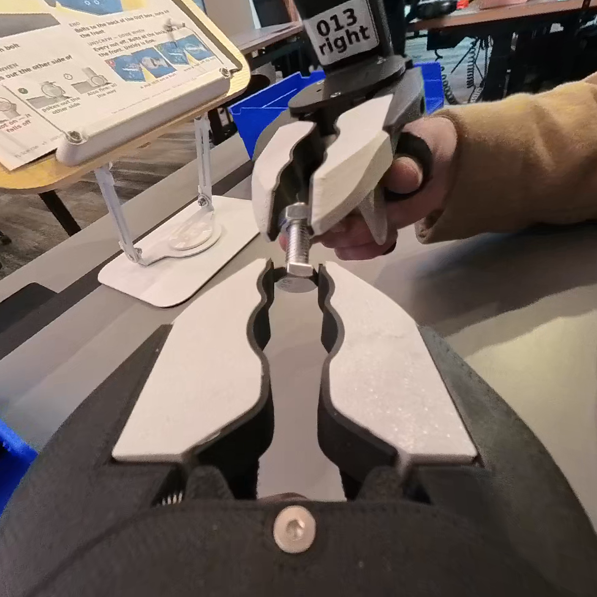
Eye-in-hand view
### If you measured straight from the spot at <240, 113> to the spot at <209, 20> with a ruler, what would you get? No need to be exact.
Around 0.14 m, point to point.

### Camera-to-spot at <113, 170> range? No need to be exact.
The spot at <113, 170> sits about 3.25 m away.

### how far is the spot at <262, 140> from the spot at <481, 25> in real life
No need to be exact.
Straight line: 1.76 m.

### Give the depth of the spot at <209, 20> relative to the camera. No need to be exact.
It's roughly 0.42 m from the lens.

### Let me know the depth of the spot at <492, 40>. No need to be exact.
I'd say 1.42 m.

